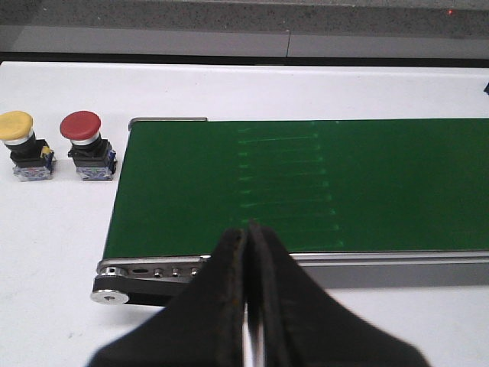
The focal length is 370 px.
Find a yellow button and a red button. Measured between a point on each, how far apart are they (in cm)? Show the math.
Yellow button: at (16, 122), depth ≈ 36.8 cm
Red button: at (80, 125), depth ≈ 36.8 cm
Difference across the image ≈ 6.3 cm
Depth difference = 36.8 − 36.8 = 0.0 cm
Total distance = √(difference across the image² + depth difference²) = √(6.3² + 0.0²) = 6.3 cm
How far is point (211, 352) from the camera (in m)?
0.06
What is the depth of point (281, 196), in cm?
32.8
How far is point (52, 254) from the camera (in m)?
0.36
